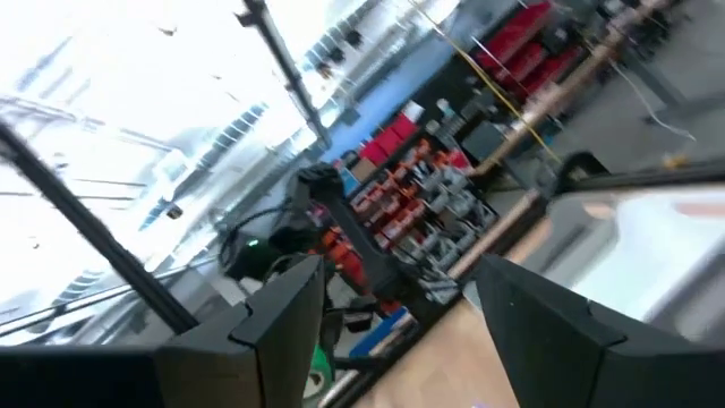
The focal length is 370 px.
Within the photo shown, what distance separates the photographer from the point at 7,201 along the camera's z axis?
3001 mm

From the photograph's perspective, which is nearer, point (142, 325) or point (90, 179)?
point (90, 179)

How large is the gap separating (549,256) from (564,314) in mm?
493

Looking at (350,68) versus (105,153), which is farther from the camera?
(350,68)

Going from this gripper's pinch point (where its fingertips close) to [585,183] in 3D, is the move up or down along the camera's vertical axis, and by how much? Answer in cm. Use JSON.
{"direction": "up", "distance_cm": 5.9}

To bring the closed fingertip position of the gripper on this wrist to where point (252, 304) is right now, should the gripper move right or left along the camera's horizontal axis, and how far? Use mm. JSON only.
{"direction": "left", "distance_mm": 33}

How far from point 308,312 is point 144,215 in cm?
462.6

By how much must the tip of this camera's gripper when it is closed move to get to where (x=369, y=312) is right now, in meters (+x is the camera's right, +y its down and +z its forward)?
(-0.002, 0.128, 0.391)

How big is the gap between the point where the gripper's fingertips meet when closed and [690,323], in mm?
253

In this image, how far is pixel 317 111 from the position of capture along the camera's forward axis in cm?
459.5

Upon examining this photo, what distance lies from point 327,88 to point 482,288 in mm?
4609

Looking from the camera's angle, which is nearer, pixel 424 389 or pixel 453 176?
pixel 424 389

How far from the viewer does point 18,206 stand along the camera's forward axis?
3.101m

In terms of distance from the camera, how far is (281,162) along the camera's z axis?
4.660m

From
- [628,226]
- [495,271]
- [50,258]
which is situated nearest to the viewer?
[495,271]

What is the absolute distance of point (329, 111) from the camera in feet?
15.552

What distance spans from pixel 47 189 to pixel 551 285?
900mm

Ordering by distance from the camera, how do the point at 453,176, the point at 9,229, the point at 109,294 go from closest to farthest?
the point at 453,176 < the point at 9,229 < the point at 109,294

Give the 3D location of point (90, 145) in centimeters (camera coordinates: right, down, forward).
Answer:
(-236.8, -51.7, 313.0)

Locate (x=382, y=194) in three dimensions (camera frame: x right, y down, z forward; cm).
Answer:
(12.4, -7.1, 238.7)

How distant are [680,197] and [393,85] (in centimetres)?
477.2

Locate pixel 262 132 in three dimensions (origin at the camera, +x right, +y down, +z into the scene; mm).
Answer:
(-1215, -880, 4384)

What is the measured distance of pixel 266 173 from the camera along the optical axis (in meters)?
4.619

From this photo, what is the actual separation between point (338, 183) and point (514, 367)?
0.726 m

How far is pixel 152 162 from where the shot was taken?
3711mm

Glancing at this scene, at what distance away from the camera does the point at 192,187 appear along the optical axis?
4244mm

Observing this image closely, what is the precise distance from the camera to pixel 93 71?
107.18 inches
